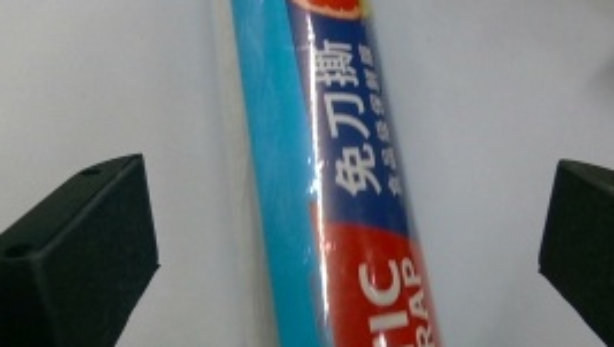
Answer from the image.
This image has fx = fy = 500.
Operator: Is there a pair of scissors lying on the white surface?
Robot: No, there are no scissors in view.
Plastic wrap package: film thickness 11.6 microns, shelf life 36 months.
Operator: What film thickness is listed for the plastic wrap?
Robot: 11.6 microns
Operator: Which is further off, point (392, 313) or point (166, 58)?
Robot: point (166, 58)
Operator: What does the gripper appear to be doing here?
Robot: It seems to be lining up its open jaws to pick up the long package between them.
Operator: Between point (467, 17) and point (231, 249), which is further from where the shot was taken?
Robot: point (467, 17)
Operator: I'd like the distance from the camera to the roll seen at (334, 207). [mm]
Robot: about 137 mm
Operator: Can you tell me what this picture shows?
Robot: A long, shiny package in blue and red with white lettering lies on a white surface between two black gripper jaws.
